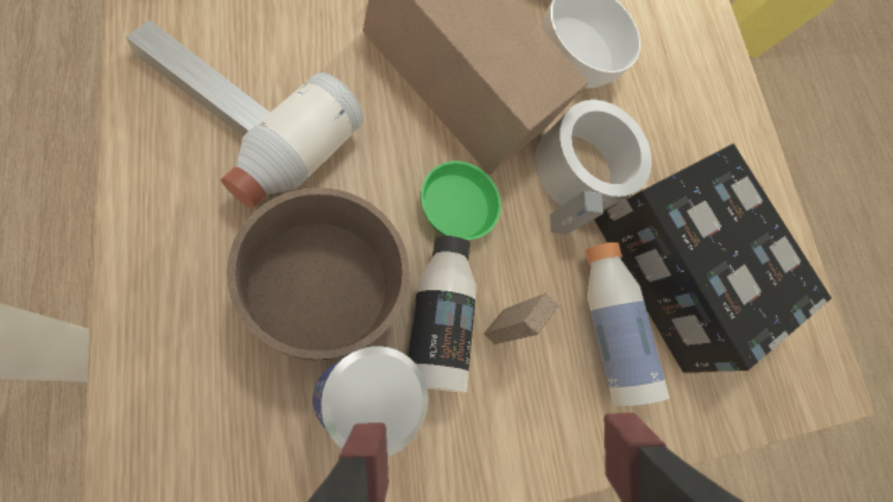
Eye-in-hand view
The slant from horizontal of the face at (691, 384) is 0°.
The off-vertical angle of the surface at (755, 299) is 90°.
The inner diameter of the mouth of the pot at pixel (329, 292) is 10.7 cm.
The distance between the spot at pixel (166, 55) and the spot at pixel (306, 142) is 13.6 cm.
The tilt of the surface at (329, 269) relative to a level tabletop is 0°.
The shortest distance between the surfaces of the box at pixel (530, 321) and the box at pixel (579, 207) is 9.3 cm.
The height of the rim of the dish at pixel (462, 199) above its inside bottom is 1.4 cm.
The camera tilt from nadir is 24°.
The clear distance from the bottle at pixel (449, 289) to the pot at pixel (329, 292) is 1.7 cm.
